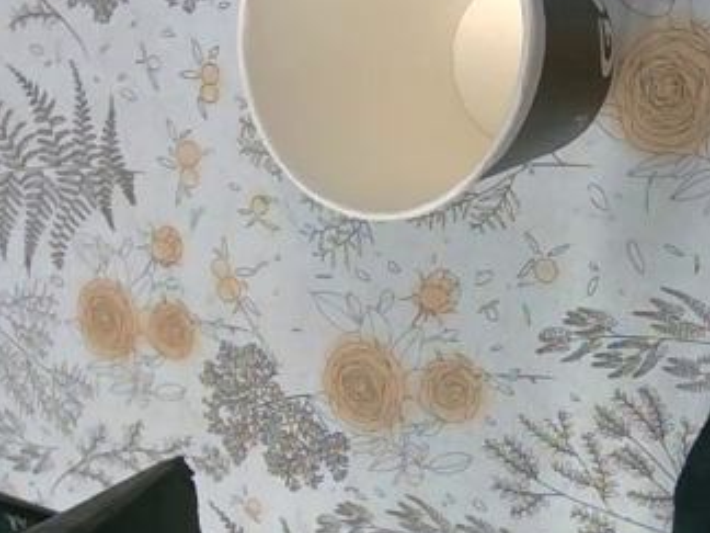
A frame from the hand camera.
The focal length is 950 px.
Estimate the distance from the camera to point (325, 115). Answer in centimetres. Digits only.
=> 28.1
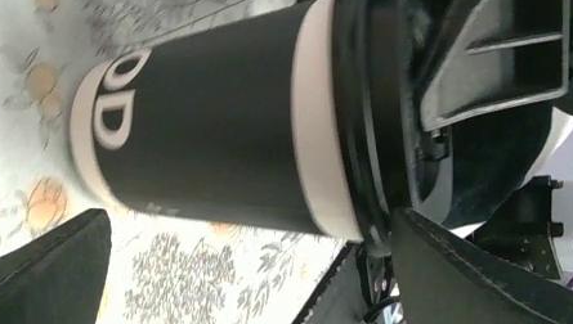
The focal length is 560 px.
Estimate the distance from the camera to point (339, 307). Answer in centimetres. Digits only.
=> 43.8
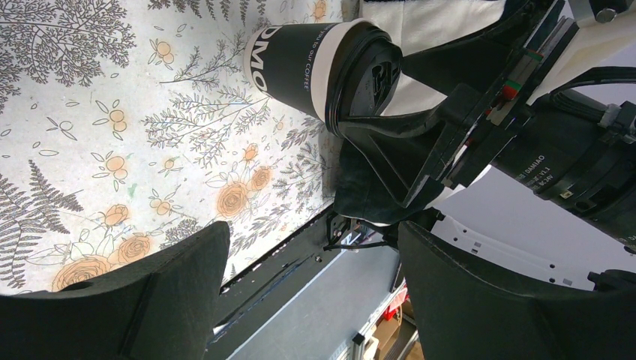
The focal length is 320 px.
Estimate the distance from the camera to point (371, 106). Answer in centimetres. Digits only.
=> 26.9
